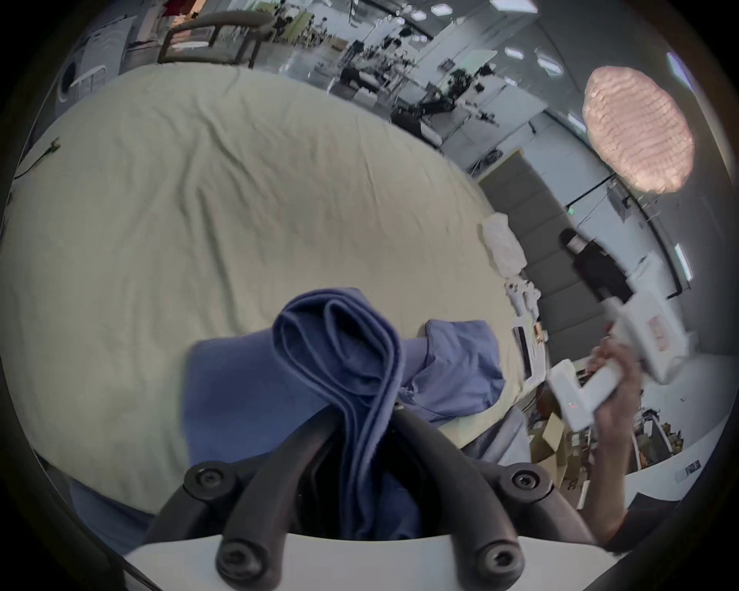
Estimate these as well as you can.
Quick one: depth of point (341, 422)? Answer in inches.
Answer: 3.1
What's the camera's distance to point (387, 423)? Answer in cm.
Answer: 7.8
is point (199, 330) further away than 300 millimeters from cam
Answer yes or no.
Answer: No.
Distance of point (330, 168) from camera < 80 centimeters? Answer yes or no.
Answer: Yes.
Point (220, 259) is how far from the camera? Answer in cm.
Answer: 19.5
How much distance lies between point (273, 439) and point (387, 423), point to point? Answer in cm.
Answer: 13.6
